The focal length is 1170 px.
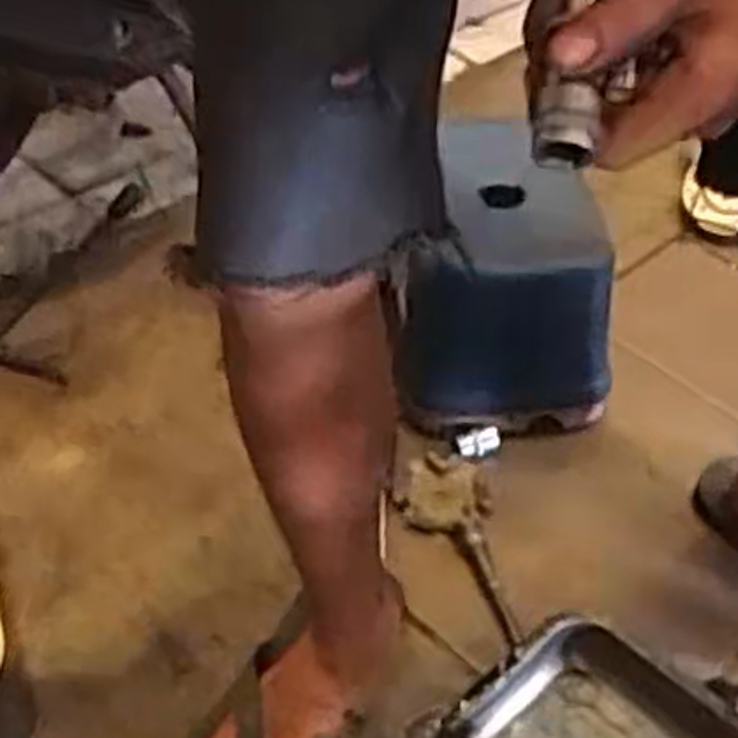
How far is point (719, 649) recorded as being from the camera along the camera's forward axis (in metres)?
0.967

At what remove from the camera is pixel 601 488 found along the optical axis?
1111 mm

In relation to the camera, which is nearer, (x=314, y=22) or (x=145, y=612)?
(x=314, y=22)

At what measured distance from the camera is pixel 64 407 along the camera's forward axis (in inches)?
44.57

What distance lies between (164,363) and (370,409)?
52.0 cm

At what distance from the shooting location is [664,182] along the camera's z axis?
4.669 feet

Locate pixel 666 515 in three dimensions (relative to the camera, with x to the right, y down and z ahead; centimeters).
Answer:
(27.7, 13.5, 108.2)

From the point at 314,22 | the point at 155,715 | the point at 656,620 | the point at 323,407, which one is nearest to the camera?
the point at 314,22

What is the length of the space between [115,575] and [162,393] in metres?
0.200

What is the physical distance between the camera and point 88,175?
1.490 meters

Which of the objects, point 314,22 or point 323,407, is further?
point 323,407

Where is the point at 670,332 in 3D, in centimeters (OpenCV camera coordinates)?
(35.1, -4.3, 135.7)

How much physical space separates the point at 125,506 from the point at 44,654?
0.156 meters

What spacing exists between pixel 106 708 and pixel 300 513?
0.983ft

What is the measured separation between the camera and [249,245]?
52.5cm

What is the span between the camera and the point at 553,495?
1110 mm

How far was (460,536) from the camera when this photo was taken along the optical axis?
1.016 metres

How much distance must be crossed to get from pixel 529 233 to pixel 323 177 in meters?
0.635

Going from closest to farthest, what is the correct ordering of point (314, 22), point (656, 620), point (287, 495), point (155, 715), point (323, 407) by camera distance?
point (314, 22) < point (323, 407) < point (287, 495) < point (155, 715) < point (656, 620)

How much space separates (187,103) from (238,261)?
0.929m

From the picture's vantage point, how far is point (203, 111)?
537 millimetres

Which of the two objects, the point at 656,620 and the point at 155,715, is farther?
the point at 656,620

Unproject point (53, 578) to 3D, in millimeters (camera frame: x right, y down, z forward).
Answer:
(-267, 178, 995)
